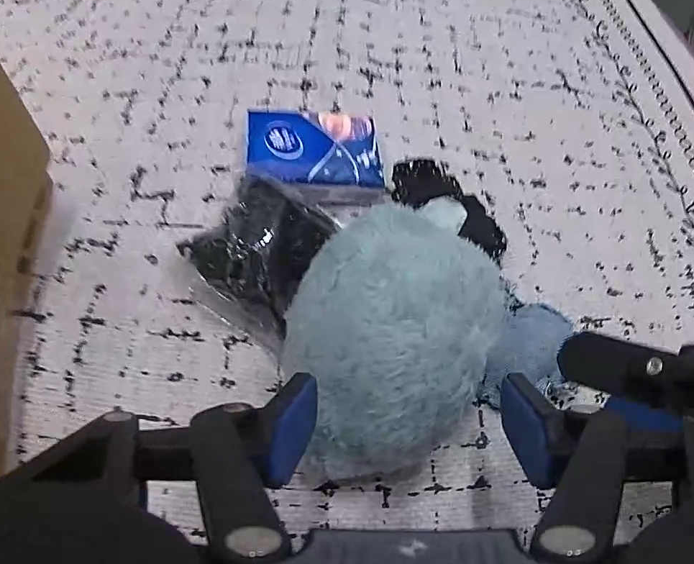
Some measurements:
Is the fluffy blue plush ball at [394, 338] in front of pixel [277, 293], as seen from the camera? True or false?
Answer:
True
If you stretched a string from pixel [498, 195] straight to the fluffy blue plush ball at [394, 338], how long would it be (centimeters)? Answer in a sentence.
Answer:
I get 16.1 centimeters.
Pixel [276, 211] — depth (centimeters)? Answer in a sentence.
Answer:
Pixel [276, 211] sits about 21.8 centimeters away.
